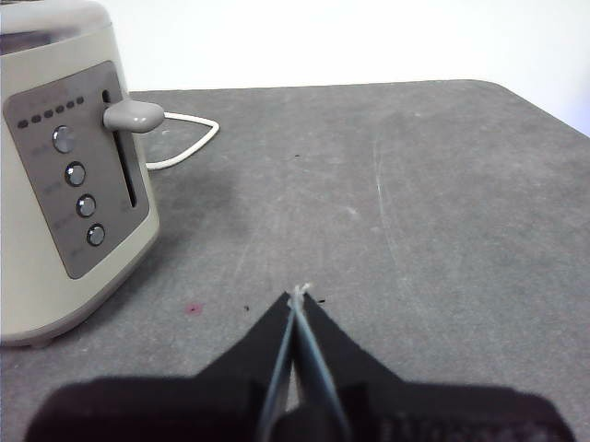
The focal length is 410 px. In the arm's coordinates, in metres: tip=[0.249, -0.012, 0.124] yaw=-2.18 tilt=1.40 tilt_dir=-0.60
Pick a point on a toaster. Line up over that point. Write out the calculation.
Toaster: pixel (64, 184)
Where the gripper would land: below the picture
Offset right in the picture ≈ -0.128 m
Offset up in the picture ≈ 0.101 m
Picture right, in the arm's axes = (cos(yaw), sin(yaw)) = (cos(-2.18), sin(-2.18)) = (-0.572, -0.820)
Picture up, in the arm's axes = (-sin(yaw), cos(yaw)) = (0.820, -0.572)
Move = offset right × picture right + offset up × picture up = -0.128 × (-0.572, -0.820) + 0.101 × (0.820, -0.572) = (0.156, 0.047) m
New position = tip + move = (0.249, -0.012) + (0.156, 0.047) = (0.405, 0.035) m
Length of the move = √(0.156² + 0.047²) = 0.163 m
Lined up before the move (within 0.02 m)? 0.163 ≥ 0.02, so no
